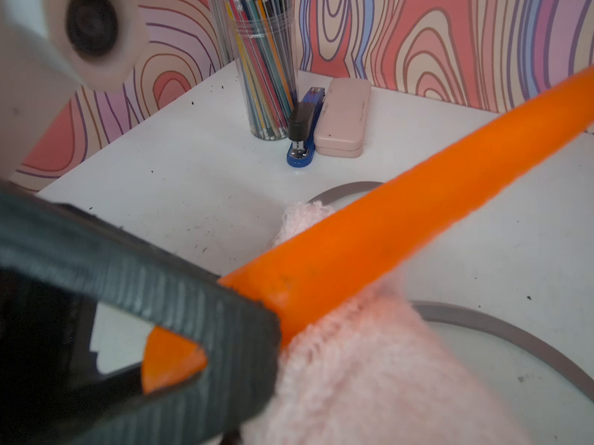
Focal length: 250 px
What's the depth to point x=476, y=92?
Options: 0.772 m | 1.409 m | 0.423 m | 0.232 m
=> 0.423 m
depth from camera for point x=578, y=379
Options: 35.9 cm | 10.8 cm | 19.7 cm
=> 19.7 cm
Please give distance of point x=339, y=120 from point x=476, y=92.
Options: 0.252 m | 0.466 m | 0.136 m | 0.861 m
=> 0.252 m
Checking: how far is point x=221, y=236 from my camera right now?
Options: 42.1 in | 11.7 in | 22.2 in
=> 11.7 in
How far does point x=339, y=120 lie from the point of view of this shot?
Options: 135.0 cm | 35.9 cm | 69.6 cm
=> 35.9 cm
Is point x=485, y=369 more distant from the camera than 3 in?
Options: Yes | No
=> Yes
